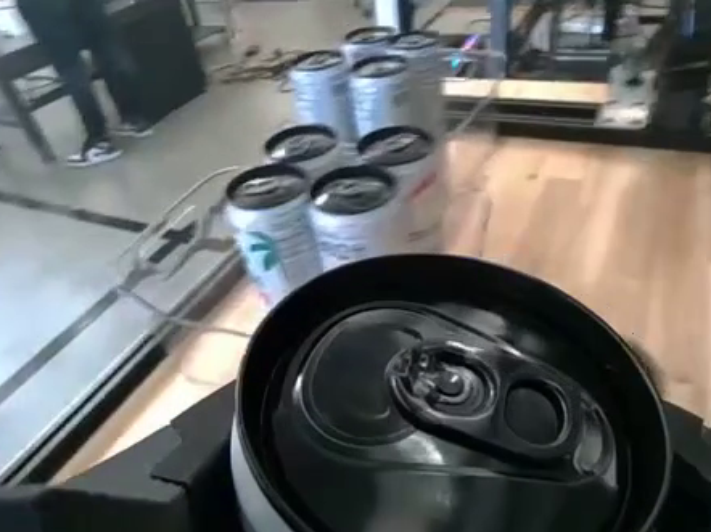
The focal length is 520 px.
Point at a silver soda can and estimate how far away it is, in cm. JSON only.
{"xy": [354, 200], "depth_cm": 30.1}
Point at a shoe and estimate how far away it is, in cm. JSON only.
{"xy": [102, 151], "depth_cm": 311.2}
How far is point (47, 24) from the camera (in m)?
2.948
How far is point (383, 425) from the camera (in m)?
0.073
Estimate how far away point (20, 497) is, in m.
0.035
